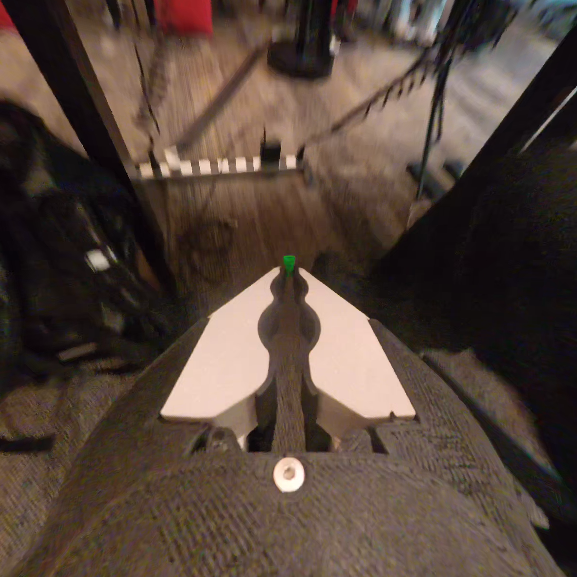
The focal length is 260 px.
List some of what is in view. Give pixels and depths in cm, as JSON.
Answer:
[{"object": "tiny bright green plastic peg", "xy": [288, 263], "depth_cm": 13.7}, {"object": "dark bag-like mass", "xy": [46, 253], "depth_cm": 47.1}, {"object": "black slanted legs", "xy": [66, 84], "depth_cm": 42.8}]

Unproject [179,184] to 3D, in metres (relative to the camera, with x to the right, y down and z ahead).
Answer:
(-0.378, -0.359, 0.925)

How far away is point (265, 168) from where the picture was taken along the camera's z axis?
979 millimetres

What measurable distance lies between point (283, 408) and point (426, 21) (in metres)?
2.725

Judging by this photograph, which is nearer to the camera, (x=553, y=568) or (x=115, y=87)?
(x=553, y=568)

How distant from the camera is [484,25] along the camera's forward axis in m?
1.942

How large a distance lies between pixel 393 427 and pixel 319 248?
803mm

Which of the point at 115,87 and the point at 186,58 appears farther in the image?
the point at 186,58

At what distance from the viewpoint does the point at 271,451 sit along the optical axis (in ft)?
1.757

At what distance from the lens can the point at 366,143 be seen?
1202 mm

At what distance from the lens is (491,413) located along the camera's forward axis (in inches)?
11.68

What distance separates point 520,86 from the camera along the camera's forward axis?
1796mm

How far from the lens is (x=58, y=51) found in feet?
1.295

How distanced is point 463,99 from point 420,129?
1.844 ft

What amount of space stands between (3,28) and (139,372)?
6.809ft

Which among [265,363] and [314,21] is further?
[314,21]

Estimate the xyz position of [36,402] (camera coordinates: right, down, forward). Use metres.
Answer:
(-0.518, 0.237, 0.536)

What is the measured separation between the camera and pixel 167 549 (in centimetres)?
4.0
